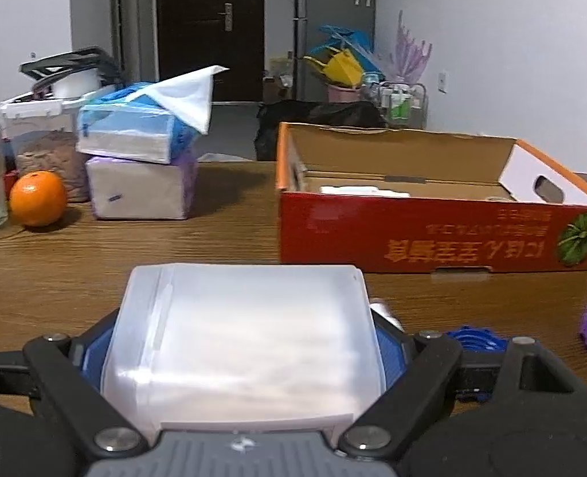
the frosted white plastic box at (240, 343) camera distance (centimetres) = 11.6
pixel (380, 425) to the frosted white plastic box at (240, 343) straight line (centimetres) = 5.7
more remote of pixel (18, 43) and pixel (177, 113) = pixel (18, 43)
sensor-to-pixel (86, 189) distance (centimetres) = 44.9
